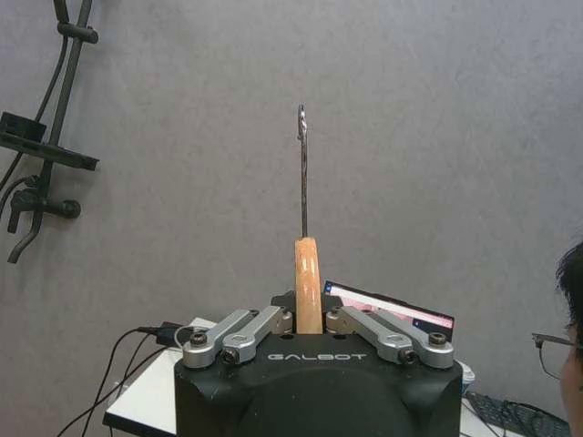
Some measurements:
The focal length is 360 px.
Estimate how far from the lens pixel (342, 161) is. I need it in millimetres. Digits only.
1052

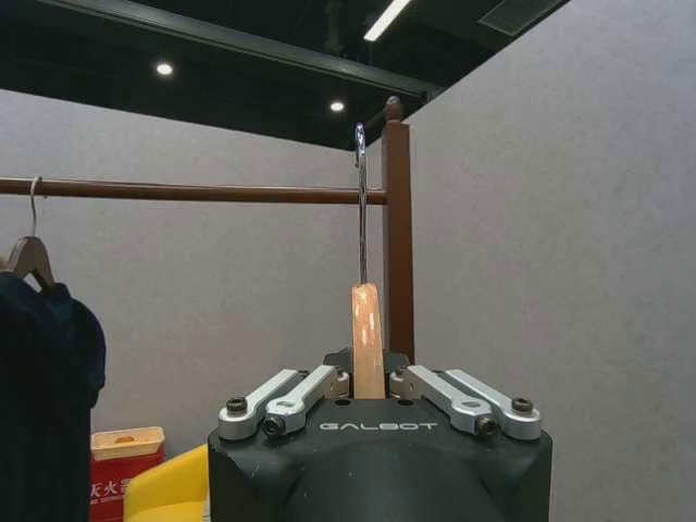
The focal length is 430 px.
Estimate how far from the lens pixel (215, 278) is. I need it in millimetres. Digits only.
1460

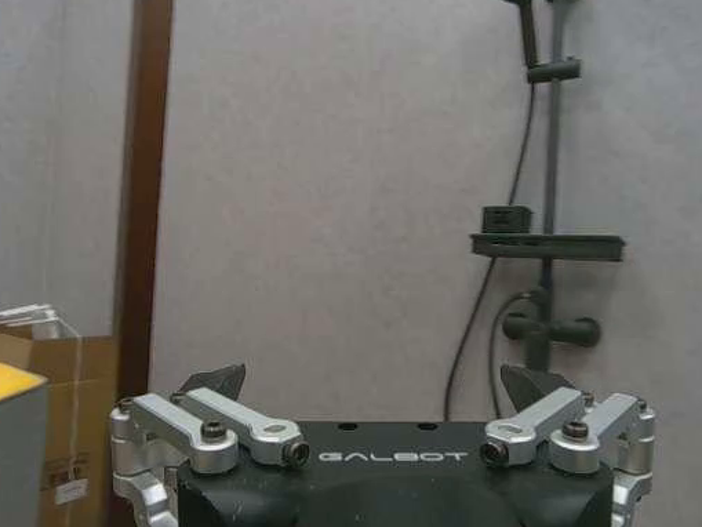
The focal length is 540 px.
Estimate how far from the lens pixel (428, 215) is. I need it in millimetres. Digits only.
1247

